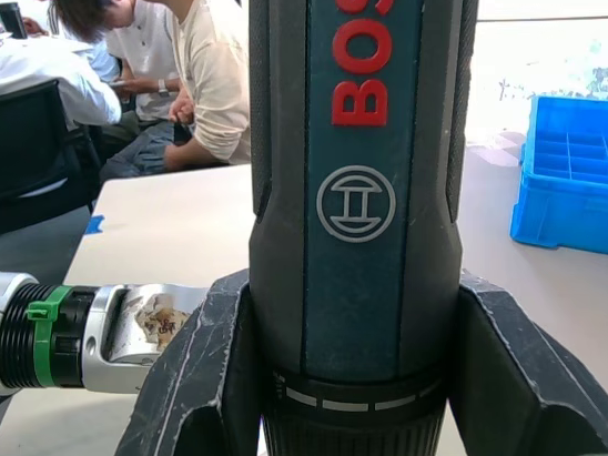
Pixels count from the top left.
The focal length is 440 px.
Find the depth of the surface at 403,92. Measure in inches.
2.4
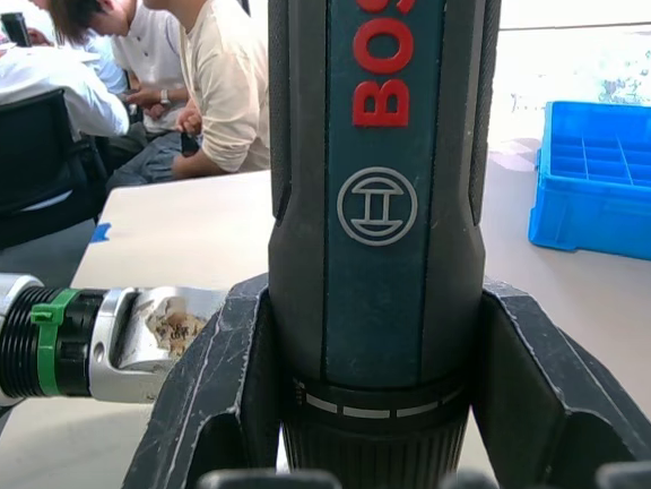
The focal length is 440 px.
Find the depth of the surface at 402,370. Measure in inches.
2.8
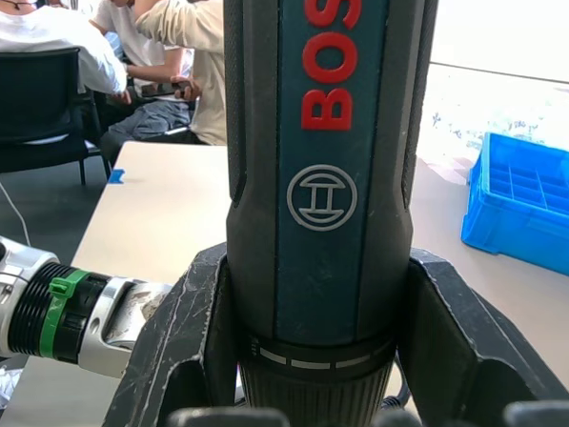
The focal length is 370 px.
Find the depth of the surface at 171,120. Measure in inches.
58.9
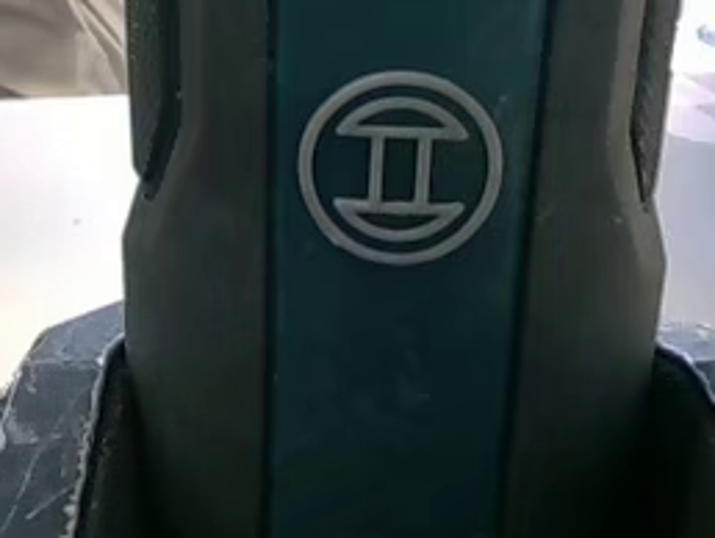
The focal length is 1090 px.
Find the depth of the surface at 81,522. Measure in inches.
2.4
